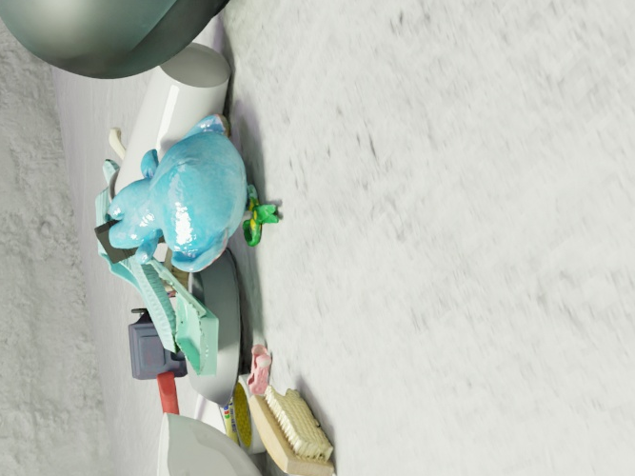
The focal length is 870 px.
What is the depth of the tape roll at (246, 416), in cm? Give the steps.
Opposite edges: (239, 377), (260, 453)
True span across the view ≈ 9.2 cm
Span in the image = sqrt((260 - 239)^2 + (453 - 377)^2) = 79 px
Distance = focal length * true span / span in the image = 870 * 9.2 / 79 = 101.3 cm
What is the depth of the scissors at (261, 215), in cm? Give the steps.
Opposite edges: (255, 186), (247, 245)
True span across the view ≈ 6.0 cm
Span in the image = sqrt((255 - 247)^2 + (245 - 186)^2) = 60 px
Distance = focal length * true span / span in the image = 870 * 6.0 / 60 = 87.0 cm
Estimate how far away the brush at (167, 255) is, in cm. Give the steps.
Opposite edges: (111, 128), (191, 292)
True span across the view ≈ 26.0 cm
Span in the image = sqrt((191 - 111)^2 + (292 - 128)^2) = 182 px
Distance = focal length * true span / span in the image = 870 * 26.0 / 182 = 124.3 cm
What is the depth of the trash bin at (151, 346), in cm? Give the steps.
Opposite edges: (144, 308), (144, 380)
True span across the view ≈ 10.6 cm
Span in the image = 380 - 308 = 72 px
Distance = focal length * true span / span in the image = 870 * 10.6 / 72 = 128.1 cm
